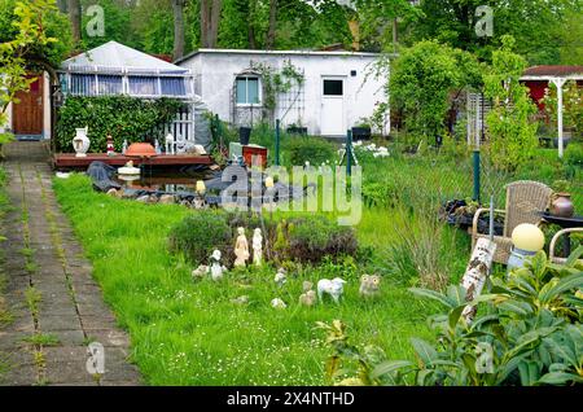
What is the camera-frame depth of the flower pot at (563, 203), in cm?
832.0
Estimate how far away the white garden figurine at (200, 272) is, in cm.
786.9
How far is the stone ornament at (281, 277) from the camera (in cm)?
765.2
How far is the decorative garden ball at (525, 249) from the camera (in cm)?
503.5
